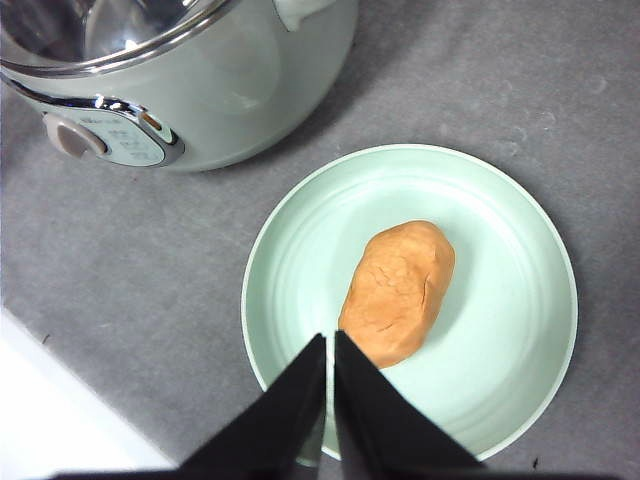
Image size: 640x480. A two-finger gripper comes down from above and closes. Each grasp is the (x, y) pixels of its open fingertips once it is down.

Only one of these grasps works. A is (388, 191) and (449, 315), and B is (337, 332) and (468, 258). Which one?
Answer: B

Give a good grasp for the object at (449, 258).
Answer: [[346, 270], [459, 314]]

